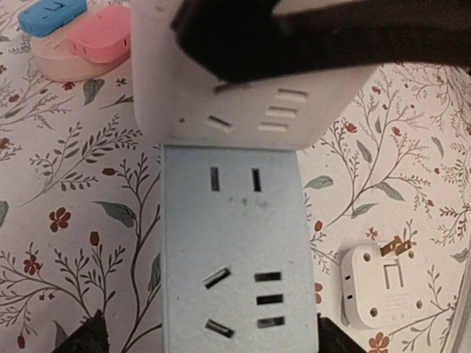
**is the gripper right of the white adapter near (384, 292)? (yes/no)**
No.

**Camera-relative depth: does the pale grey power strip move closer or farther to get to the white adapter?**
farther

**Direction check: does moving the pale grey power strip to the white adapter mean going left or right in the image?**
right

